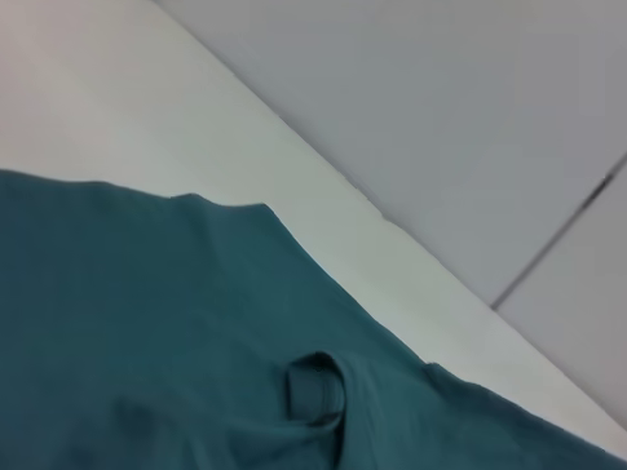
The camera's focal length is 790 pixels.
Input: Please report the distance between the lens and the surface at (338, 323). A rough figure will do.
Output: 59 cm
Input: Find the depth of the surface at (105, 411). A rough figure will do.
Output: 35 cm
Input: If you measured from the camera, would the surface at (410, 390) or the surface at (462, 101) be closer?
Output: the surface at (410, 390)
Input: If you measured from the camera, how much farther would the surface at (495, 362) be than the surface at (228, 435)? A rough figure will do.
Output: 42 cm
Input: Where along the depth axis is the surface at (488, 110), counting from the camera? A rough figure will do.
Output: 100 cm
Input: Next, the distance between the surface at (228, 435) and the surface at (462, 101). A rough figure will do.
Output: 73 cm
